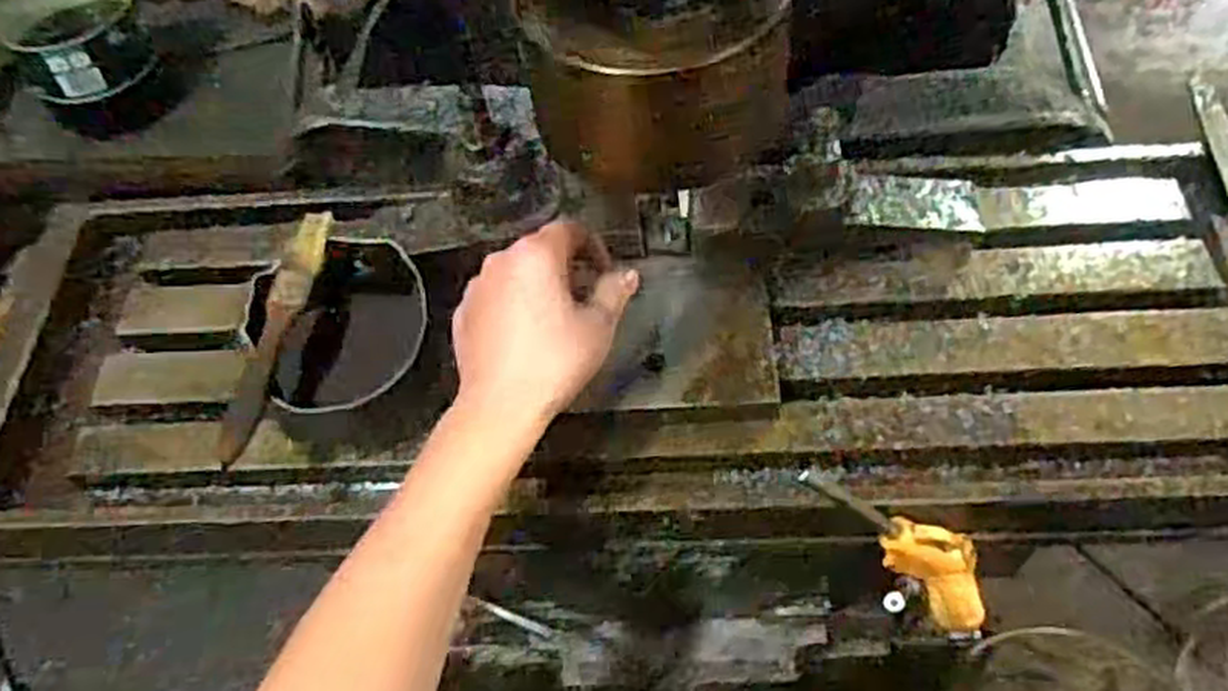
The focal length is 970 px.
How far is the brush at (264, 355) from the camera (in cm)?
50.3
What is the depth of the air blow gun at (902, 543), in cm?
51.1
